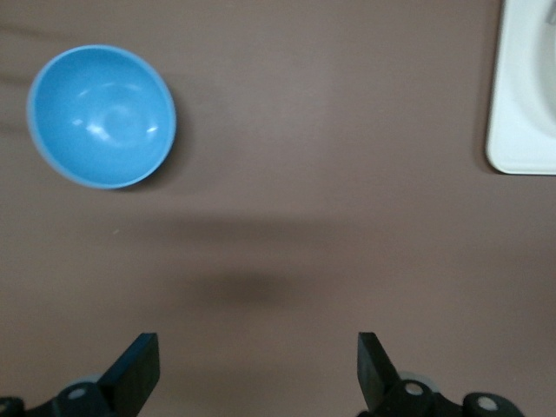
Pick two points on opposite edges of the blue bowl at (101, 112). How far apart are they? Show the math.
Physical size ≈ 13.6 cm
Opposite edges: (101, 45), (101, 188)
Apparent size = 188 - 45 = 143 px
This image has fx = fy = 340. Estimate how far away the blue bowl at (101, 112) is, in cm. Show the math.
Depth = focal length · physical size / apparent size = 340 · 13.6 / 143 = 32.3 cm
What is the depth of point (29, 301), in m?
0.397
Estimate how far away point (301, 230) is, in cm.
41.2
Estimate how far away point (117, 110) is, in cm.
35.8
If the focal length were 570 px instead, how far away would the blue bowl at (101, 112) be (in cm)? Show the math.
Depth = focal length · physical size / apparent size = 570 · 13.6 / 143 = 54.2 cm
